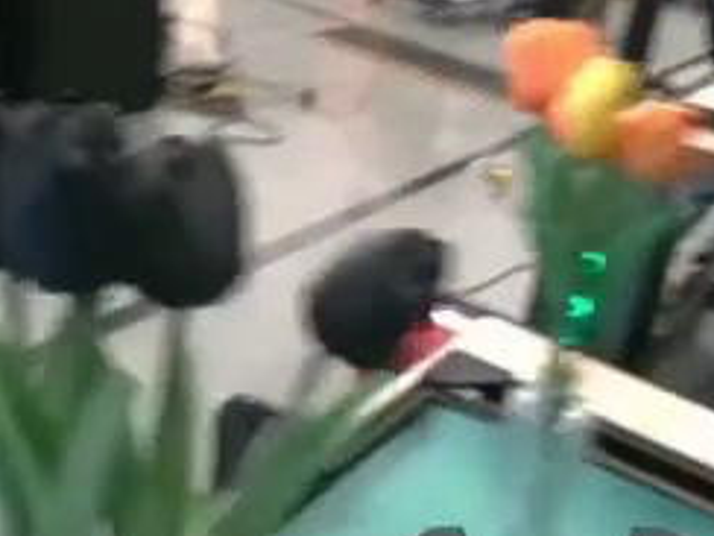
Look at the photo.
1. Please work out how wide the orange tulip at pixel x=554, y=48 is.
about 4.4 cm
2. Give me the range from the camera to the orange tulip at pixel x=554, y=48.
about 46.8 cm
